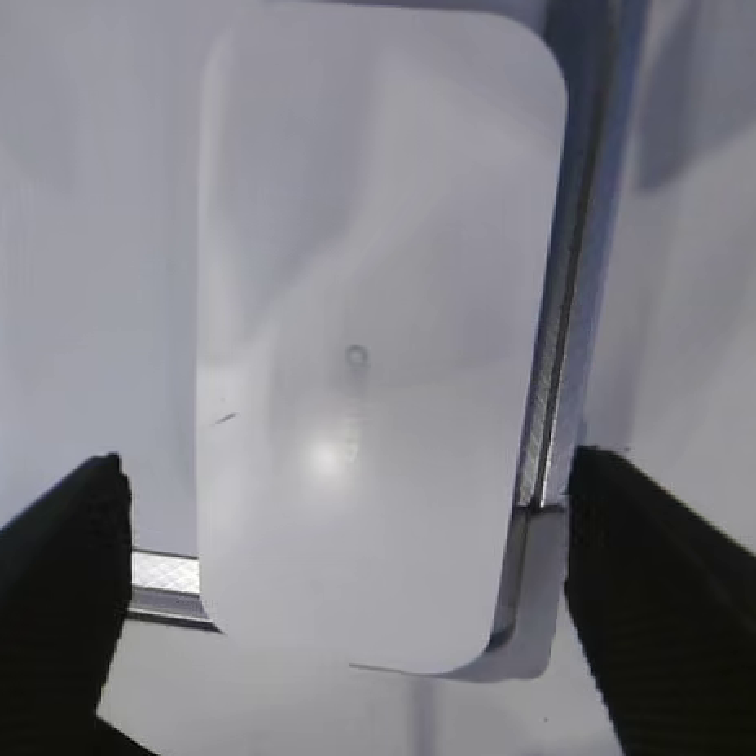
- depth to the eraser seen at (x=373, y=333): 141 mm
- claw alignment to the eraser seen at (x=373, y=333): 6 mm to the right; 15 mm up
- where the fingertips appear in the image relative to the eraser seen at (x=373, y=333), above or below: below
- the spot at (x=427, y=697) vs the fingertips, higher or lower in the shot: lower
